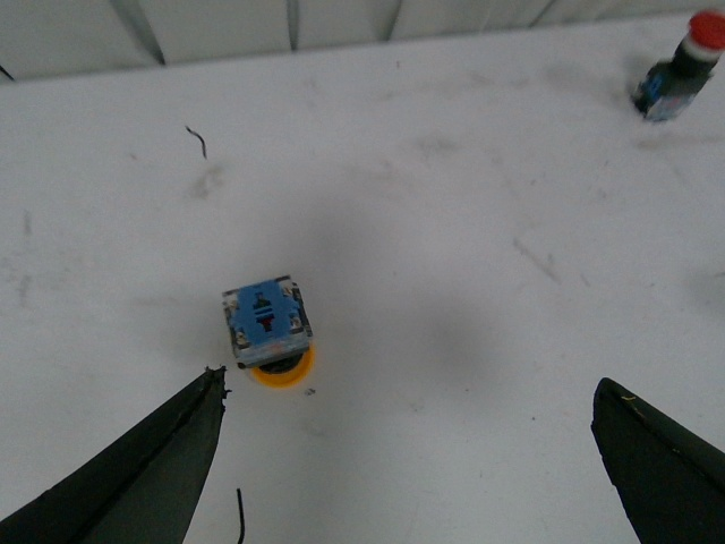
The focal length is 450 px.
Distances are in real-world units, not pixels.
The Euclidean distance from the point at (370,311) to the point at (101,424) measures 165 mm.
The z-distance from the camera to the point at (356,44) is 396 mm.
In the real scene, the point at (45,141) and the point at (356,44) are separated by 259 mm, point to point.
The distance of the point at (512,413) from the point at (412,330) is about 75 mm.
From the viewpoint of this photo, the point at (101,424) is 245 mm away.
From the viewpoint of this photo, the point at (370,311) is 286 mm away.
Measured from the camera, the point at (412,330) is 282 mm away.
